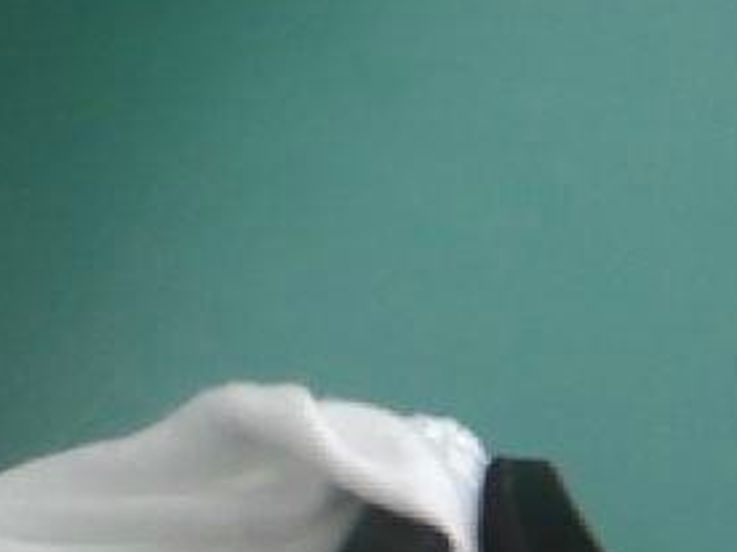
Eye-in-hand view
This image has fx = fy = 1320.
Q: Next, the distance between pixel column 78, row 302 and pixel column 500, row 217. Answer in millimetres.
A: The distance from pixel column 78, row 302 to pixel column 500, row 217 is 94 mm.
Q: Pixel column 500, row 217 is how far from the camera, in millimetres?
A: Judging by eye, pixel column 500, row 217 is 299 mm from the camera.
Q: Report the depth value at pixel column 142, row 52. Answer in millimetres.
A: Judging by eye, pixel column 142, row 52 is 307 mm from the camera.
